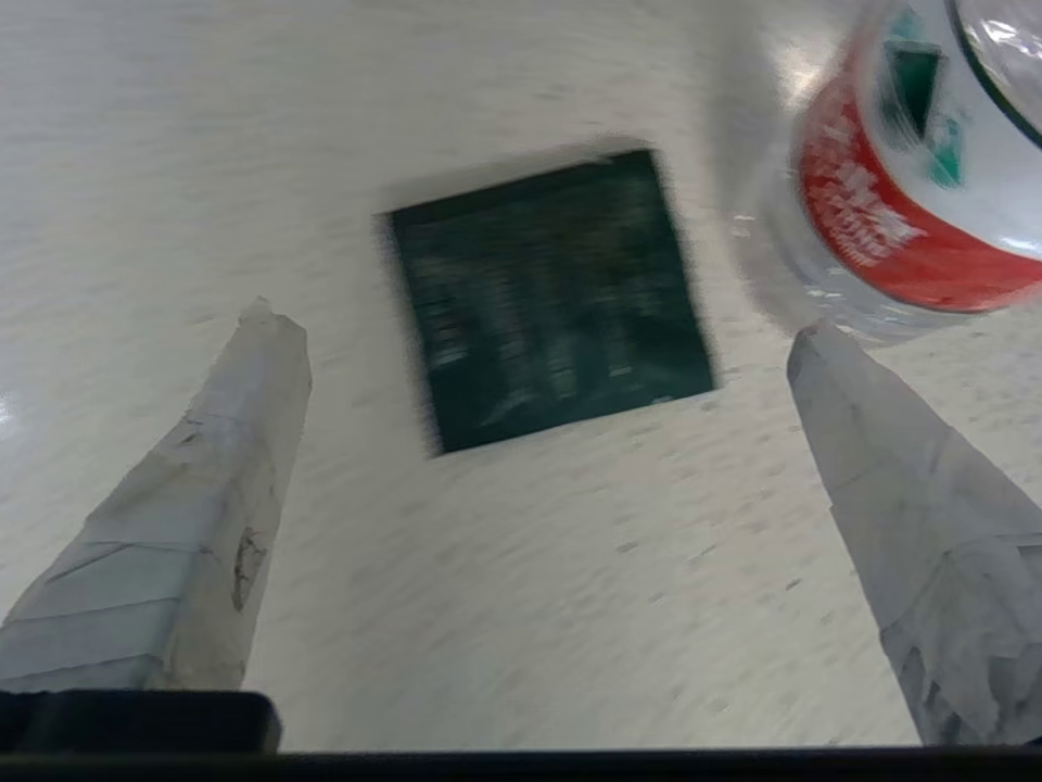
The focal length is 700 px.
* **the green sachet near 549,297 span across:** 0.082 m
